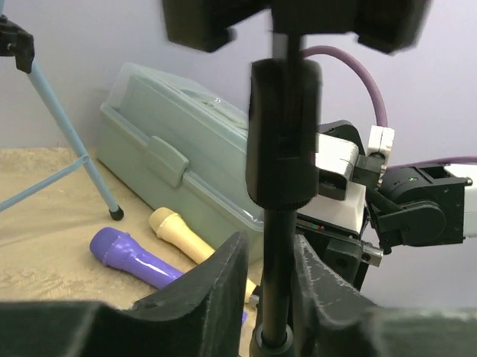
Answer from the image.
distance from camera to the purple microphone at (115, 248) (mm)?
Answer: 434 mm from the camera.
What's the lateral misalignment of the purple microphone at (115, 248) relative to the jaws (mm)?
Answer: About 217 mm left, I think.
